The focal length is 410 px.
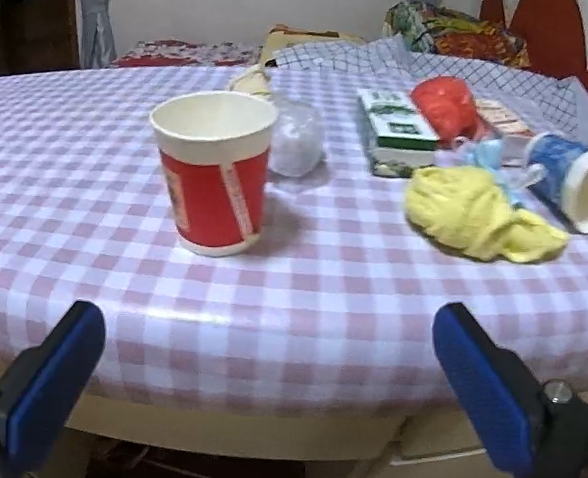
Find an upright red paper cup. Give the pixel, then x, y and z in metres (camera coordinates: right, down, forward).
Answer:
(215, 180), at (-0.038, -0.028, 0.194)

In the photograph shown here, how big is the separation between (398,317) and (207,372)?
0.317 feet

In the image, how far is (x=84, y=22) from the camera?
181.1 cm

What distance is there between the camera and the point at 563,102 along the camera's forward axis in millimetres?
1179

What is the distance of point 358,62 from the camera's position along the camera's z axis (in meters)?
1.25

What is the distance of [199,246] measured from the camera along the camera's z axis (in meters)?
0.22

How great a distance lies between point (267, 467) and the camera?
778mm

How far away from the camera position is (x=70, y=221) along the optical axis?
0.24 m

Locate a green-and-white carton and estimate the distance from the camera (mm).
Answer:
(393, 134), 301 mm

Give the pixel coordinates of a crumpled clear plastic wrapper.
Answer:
(296,144)

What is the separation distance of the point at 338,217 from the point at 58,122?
32.4 centimetres

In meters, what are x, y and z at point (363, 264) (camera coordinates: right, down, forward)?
(0.039, 0.015, 0.224)

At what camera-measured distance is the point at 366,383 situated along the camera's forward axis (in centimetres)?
19.7

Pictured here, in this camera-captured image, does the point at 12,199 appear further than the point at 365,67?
No

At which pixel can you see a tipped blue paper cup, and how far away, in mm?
[576, 180], 242 mm

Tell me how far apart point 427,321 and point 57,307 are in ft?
0.61

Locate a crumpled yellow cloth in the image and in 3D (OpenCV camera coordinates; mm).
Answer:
[476,214], at (109, -12, 226)

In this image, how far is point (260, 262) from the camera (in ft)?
0.73

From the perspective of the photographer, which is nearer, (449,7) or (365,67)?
(365,67)

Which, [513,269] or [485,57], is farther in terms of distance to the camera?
[485,57]

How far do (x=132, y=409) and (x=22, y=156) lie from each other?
0.25 m

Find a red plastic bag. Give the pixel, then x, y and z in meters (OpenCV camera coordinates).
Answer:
[443, 110], at (0.147, -0.120, 0.362)

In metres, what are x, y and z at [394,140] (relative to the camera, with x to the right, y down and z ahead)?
(0.078, -0.074, 0.298)
